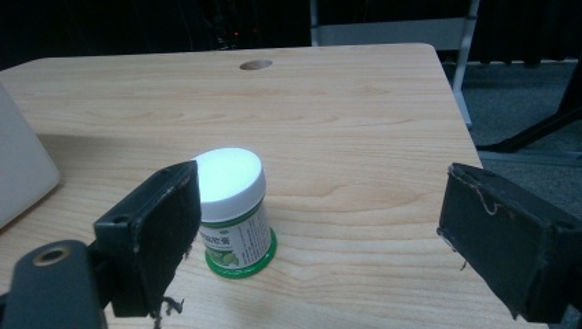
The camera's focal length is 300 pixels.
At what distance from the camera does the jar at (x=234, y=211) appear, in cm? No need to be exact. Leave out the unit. 13
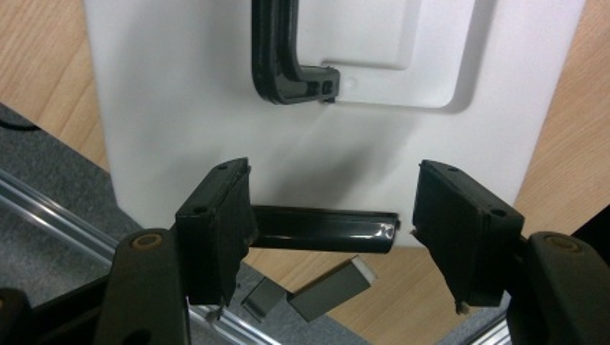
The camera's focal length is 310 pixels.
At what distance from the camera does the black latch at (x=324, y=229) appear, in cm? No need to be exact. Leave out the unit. 13
